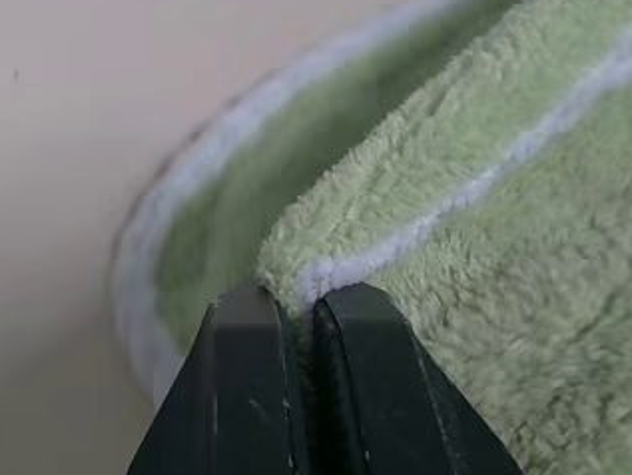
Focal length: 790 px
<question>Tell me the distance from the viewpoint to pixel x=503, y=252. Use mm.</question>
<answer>It's roughly 105 mm from the lens.</answer>
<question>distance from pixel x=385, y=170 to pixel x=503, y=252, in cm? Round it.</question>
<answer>roughly 2 cm</answer>
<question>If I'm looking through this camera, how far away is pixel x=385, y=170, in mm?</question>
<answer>Around 105 mm.</answer>
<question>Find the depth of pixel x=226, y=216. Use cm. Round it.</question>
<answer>About 15 cm.</answer>
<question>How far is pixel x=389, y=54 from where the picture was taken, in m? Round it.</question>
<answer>Approximately 0.16 m.</answer>
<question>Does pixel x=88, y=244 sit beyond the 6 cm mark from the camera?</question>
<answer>Yes</answer>
